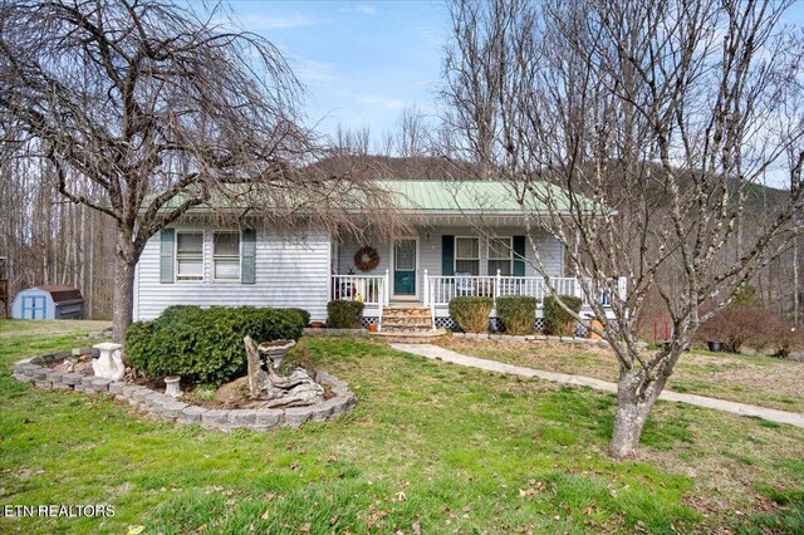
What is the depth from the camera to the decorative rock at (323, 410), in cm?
459.8
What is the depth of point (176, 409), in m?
4.562
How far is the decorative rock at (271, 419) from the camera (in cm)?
437.5
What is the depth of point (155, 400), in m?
4.789
